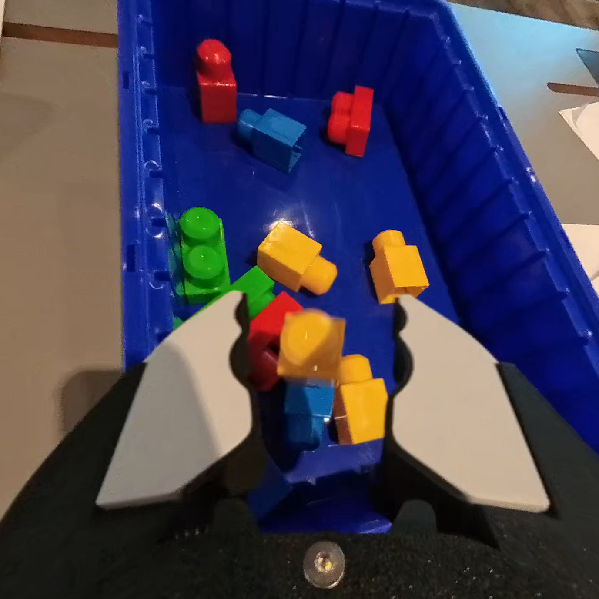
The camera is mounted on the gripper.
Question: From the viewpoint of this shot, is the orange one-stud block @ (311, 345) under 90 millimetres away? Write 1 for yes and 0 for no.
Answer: 0

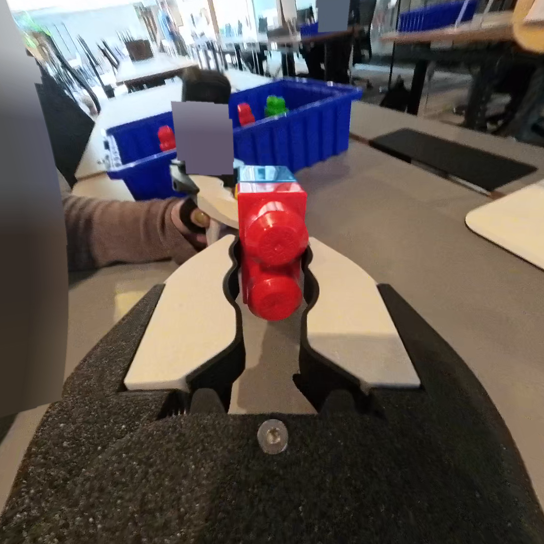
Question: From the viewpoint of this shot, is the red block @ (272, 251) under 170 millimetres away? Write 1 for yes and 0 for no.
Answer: 1

